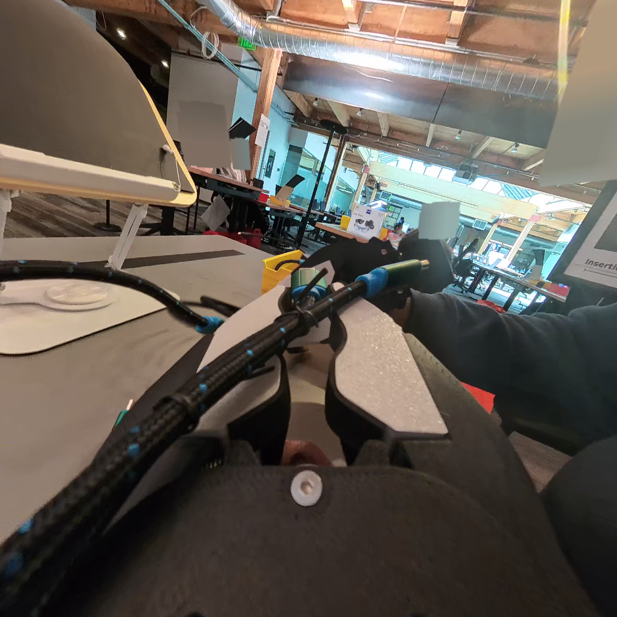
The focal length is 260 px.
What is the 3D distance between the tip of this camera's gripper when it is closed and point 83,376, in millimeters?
257

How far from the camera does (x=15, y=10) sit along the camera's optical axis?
27.9cm

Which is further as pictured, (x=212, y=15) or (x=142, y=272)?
(x=212, y=15)

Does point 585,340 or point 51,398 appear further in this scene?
point 585,340

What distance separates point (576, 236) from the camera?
609 mm

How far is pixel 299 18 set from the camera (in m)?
3.655

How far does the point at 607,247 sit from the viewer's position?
0.552 metres

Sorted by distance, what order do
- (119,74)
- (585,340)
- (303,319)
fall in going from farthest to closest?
(119,74)
(585,340)
(303,319)

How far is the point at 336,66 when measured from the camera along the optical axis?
3.813 m

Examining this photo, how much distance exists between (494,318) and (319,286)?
294mm

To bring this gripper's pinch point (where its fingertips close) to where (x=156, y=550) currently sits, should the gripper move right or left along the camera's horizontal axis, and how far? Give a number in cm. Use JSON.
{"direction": "left", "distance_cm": 2.5}

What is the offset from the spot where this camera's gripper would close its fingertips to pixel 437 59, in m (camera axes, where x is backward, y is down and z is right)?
(-2.815, -2.833, 1.474)

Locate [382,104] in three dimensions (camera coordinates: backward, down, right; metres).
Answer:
(-3.759, -2.956, 1.080)

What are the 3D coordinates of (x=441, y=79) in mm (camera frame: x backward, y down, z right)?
(-3084, -2724, 1583)

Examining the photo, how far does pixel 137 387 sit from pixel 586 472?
0.407 meters

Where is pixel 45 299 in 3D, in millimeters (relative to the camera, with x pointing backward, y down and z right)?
(-327, -12, -333)

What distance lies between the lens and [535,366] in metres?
0.306

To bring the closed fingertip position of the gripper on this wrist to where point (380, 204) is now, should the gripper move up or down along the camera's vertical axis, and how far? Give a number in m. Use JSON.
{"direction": "up", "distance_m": 1.426}

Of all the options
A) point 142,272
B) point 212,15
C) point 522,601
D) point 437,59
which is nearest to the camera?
point 522,601

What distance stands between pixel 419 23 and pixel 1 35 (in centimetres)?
465.6

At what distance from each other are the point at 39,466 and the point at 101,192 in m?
0.268

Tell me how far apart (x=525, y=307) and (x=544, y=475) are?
4.456m

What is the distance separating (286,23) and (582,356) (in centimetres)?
516.6

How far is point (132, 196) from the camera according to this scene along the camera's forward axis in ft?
1.066

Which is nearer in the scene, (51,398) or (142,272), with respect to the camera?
(51,398)

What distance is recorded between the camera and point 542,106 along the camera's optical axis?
3.115 m

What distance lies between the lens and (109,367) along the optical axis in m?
0.271
